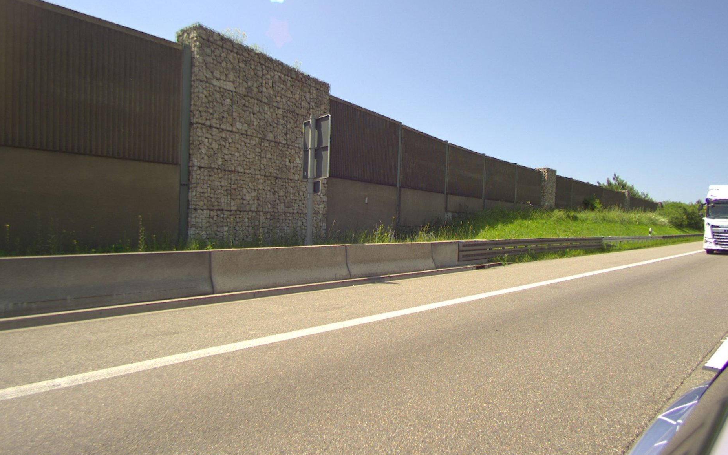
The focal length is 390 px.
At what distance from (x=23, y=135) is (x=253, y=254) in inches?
188

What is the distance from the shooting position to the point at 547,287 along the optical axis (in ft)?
30.7

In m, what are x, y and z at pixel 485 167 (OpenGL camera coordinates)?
(7.82, 3.73, -25.32)

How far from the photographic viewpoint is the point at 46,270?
19.8ft

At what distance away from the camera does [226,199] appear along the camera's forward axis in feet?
33.2

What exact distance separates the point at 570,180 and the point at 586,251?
19278 mm

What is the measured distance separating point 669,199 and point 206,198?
88.3m

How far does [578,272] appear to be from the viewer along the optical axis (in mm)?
12307

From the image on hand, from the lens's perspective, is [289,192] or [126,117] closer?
[126,117]

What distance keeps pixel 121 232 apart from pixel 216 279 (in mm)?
2656

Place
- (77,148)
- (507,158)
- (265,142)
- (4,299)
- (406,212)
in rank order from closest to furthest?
(4,299) < (77,148) < (265,142) < (406,212) < (507,158)

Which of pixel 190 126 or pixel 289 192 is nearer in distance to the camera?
pixel 190 126

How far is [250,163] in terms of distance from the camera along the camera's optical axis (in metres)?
10.7

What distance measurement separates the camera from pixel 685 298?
807cm

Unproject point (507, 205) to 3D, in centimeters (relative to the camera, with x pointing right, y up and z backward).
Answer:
(941, 143, -2578)

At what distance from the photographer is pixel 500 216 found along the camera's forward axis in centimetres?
2426

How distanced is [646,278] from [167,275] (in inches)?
481

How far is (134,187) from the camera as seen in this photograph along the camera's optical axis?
860 cm

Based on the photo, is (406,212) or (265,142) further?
(406,212)

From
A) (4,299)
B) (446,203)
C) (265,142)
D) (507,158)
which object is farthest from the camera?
(507,158)

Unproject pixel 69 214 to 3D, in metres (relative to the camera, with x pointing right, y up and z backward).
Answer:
(-5.99, 0.25, -7.83)

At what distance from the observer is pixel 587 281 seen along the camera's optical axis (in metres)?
10.3

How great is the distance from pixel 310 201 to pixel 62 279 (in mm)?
5707
